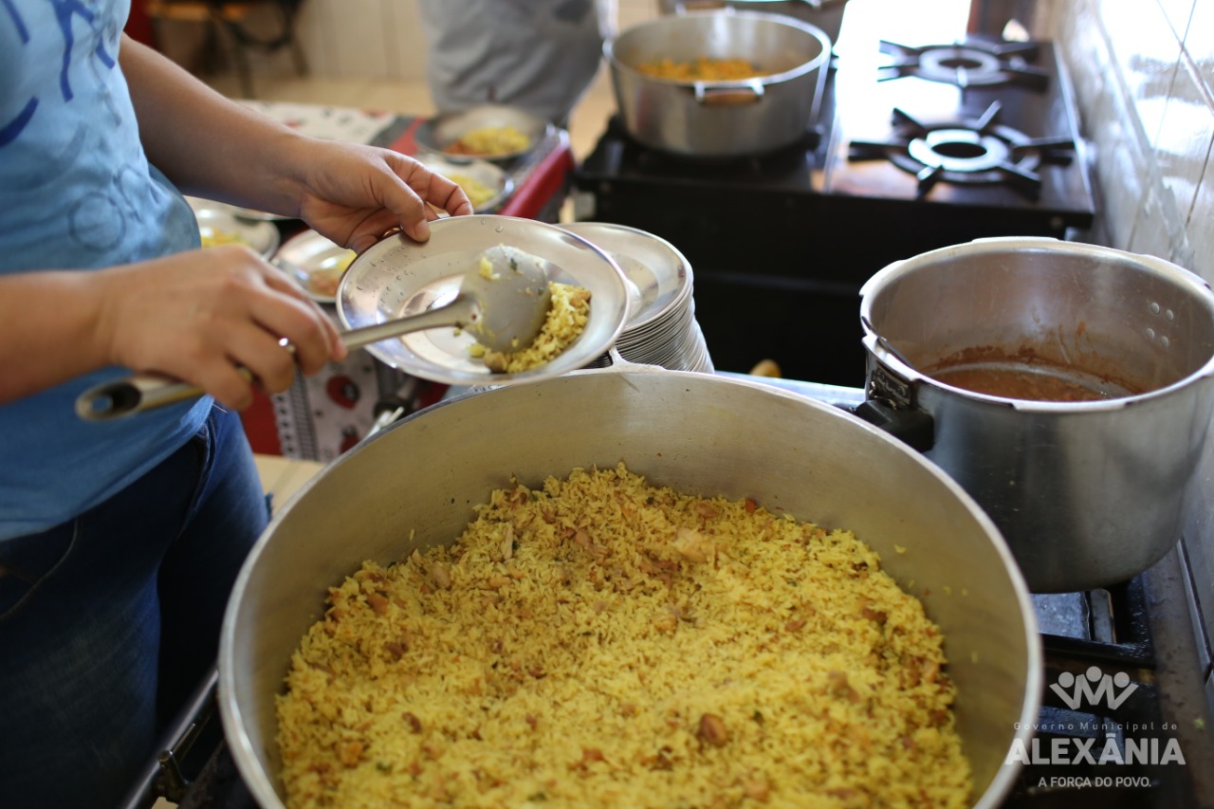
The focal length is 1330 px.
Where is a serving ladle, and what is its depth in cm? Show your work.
Position in the image: (476, 311)
Edge pixels: (76, 410), (545, 289)
Size in pixels = √((545 − 76)² + (410 − 289)²) = 484 px
Physical size ≈ 34.5 cm
Distance from the camera = focal length × physical size / size in pixels = 1330 × 34.5 / 484 = 94.8 cm
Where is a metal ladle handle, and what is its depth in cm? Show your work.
Position in the image: (181, 392)
Edge pixels: (76, 410), (476, 307)
Size in pixels = √((476 − 76)² + (410 − 307)²) = 413 px
Physical size ≈ 24.6 cm
Distance from the camera = focal length × physical size / size in pixels = 1330 × 24.6 / 413 = 79.2 cm
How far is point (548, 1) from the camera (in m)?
2.250
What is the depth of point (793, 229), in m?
1.689
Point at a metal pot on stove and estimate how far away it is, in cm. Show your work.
Position in the image: (720, 101)
Edge pixels: (614, 86), (824, 77)
Size in pixels = √((824 − 614)² + (86 − 77)²) = 210 px
Physical size ≈ 27.5 cm
Distance from the camera = focal length × physical size / size in pixels = 1330 × 27.5 / 210 = 174.2 cm
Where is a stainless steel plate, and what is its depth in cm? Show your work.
Position in the image: (440, 282)
Edge pixels: (338, 299), (627, 289)
Size in pixels = √((627 − 338)² + (299 − 289)²) = 289 px
Physical size ≈ 22.3 cm
Distance from the camera = focal length × physical size / size in pixels = 1330 × 22.3 / 289 = 102.6 cm
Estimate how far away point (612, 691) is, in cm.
92.4
